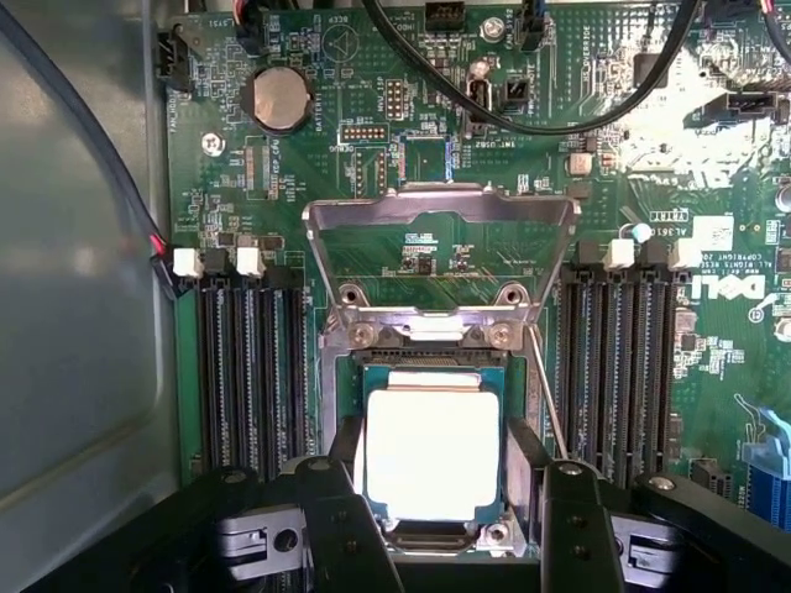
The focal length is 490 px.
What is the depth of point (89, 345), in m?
0.132
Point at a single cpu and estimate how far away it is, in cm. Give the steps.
Location: (431, 452)
Edges: (428, 521), (431, 367)
Apparent span = √((431 - 428)² + (521 - 367)²) = 154 px
Real span ≈ 4.6 cm
Distance = focal length × real span / apparent span = 490 × 4.6 / 154 = 14.6 cm
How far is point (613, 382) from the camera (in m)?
0.165
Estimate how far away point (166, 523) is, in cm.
8.6
